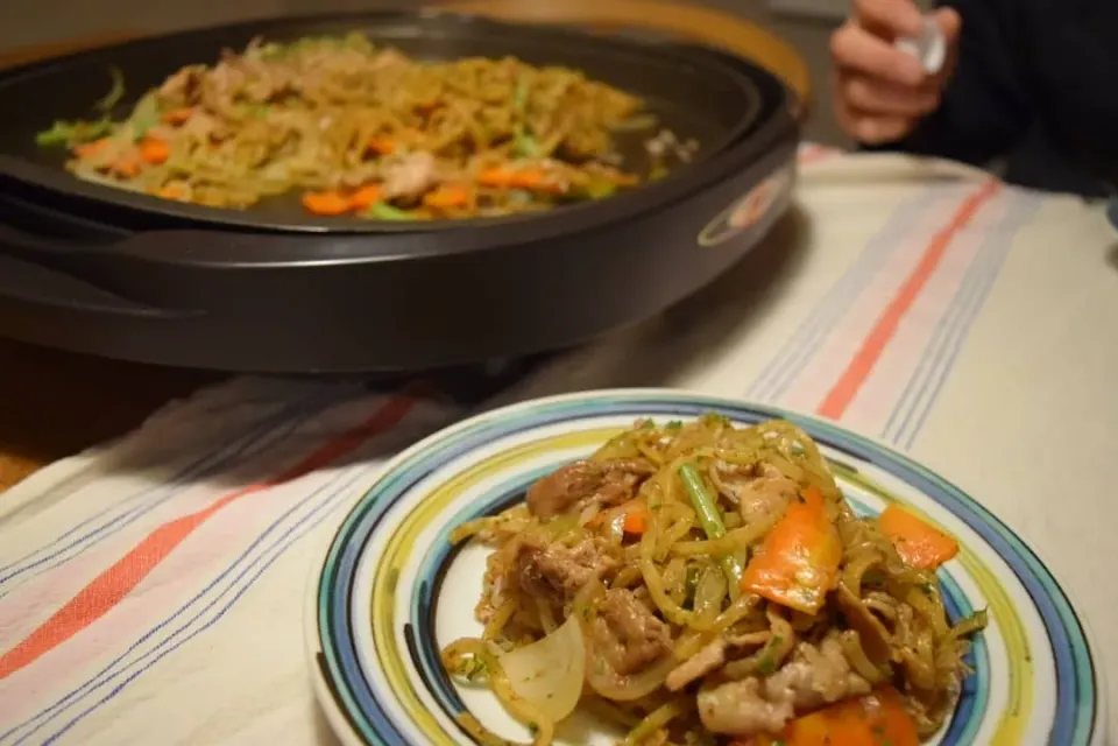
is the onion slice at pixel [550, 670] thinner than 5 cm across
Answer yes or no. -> Yes
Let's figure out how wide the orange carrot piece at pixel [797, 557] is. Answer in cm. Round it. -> 2 cm
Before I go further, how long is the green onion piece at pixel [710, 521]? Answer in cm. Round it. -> 4 cm
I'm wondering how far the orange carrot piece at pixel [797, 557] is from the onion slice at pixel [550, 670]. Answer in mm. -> 77 mm
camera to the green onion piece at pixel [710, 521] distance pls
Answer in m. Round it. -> 0.46 m
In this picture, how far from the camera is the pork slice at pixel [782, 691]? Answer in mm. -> 423 mm
